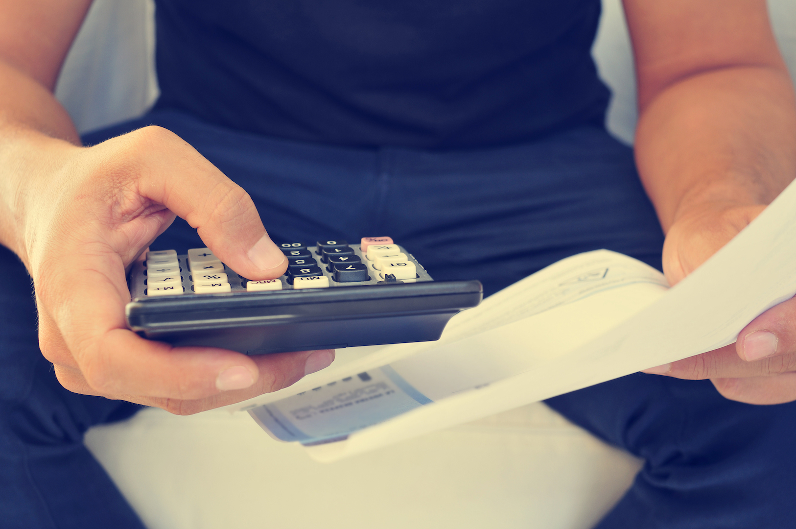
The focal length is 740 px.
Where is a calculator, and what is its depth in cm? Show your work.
Pixel: (295, 299)
Edge pixels: (128, 303), (481, 296)
Span in pixels = √((481 − 128)² + (303 − 296)²) = 353 px
True span ≈ 12.0 cm
Distance from the camera = focal length × true span ÷ span in pixels = 740 × 12.0 ÷ 353 = 25.2 cm
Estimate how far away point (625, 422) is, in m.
0.320
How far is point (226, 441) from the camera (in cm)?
32.4
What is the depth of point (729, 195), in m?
0.334
